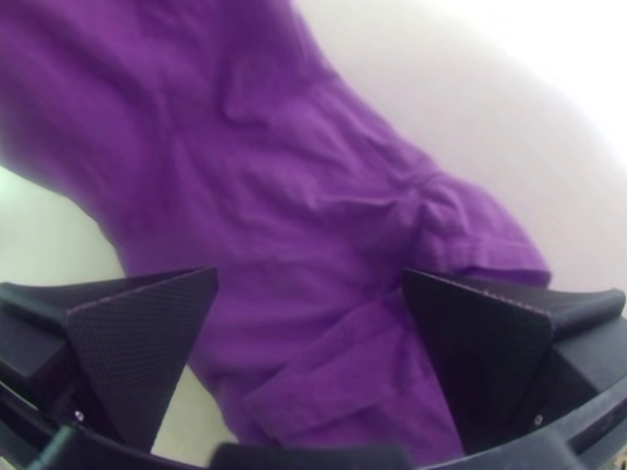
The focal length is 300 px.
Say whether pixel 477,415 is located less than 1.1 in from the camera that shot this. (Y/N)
N
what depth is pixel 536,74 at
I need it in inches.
6.3
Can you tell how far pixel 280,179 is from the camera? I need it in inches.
5.9
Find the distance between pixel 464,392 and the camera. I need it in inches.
2.7
